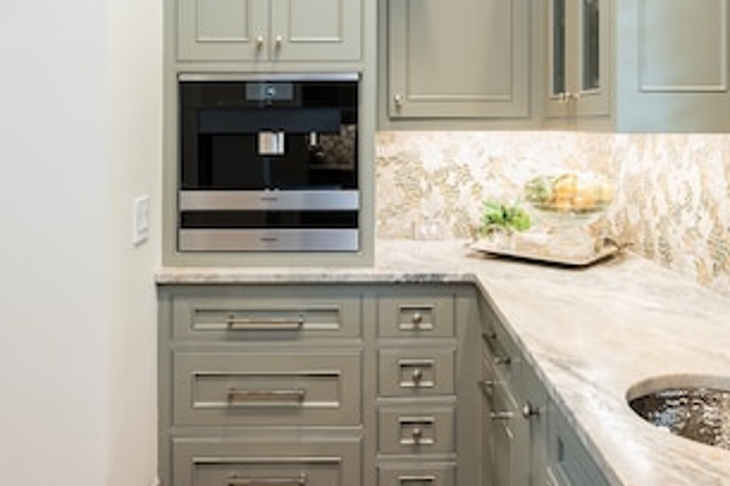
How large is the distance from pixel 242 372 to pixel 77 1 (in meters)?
1.23

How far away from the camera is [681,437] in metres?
1.34

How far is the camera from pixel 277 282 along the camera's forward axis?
2598 millimetres

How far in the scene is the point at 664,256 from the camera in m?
2.76

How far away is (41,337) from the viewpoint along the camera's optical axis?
2.09 metres

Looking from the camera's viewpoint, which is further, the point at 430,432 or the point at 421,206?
the point at 421,206

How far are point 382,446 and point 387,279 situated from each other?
542mm

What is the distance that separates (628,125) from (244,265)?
4.11 ft

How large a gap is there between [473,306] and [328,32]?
1.00 metres

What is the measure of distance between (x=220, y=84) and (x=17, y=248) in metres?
0.87

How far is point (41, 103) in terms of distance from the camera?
2028 mm

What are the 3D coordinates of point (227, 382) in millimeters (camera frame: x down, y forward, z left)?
(439, 2630, 436)

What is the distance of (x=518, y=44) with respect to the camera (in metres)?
2.91

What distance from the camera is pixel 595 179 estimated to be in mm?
2807

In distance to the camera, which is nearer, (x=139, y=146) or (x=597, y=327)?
(x=597, y=327)

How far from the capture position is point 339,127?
8.69ft

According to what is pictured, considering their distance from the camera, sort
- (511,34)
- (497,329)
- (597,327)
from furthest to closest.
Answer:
(511,34), (497,329), (597,327)

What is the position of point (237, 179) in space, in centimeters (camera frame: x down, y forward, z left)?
(-21, 265, 42)

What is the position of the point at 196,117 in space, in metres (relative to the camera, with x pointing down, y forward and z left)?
(-0.41, 2.63, 0.54)

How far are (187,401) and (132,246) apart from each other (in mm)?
579

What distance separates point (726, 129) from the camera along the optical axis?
2218mm

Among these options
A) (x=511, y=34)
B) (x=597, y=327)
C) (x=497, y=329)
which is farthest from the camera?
(x=511, y=34)

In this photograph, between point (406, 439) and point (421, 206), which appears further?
point (421, 206)
